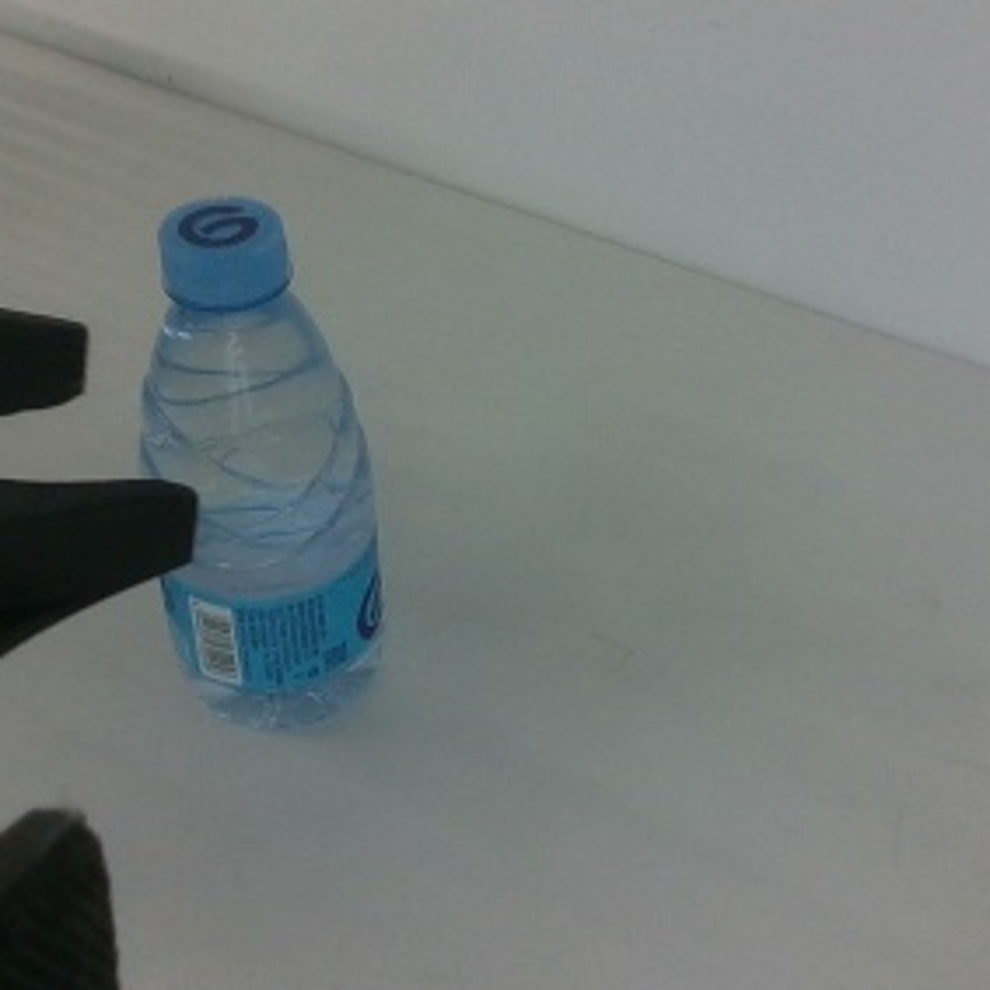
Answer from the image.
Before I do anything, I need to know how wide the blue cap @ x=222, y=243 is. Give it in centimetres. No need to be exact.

3

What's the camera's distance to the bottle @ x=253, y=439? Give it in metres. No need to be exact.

0.42

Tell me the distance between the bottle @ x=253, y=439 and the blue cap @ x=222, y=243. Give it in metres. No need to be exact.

0.05

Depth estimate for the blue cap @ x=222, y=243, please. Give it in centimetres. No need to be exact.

39

